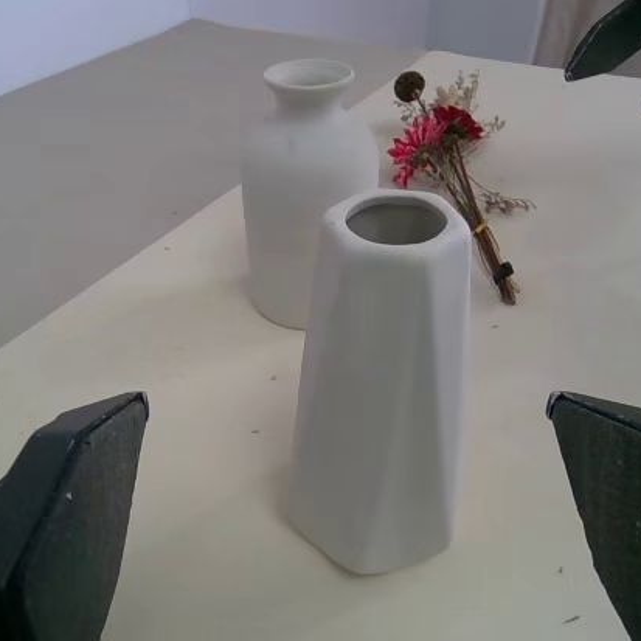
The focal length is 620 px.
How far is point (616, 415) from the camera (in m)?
0.083
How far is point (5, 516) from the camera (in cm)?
6.4
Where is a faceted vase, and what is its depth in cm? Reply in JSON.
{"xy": [384, 384], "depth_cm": 19.1}
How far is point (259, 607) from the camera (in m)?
0.238
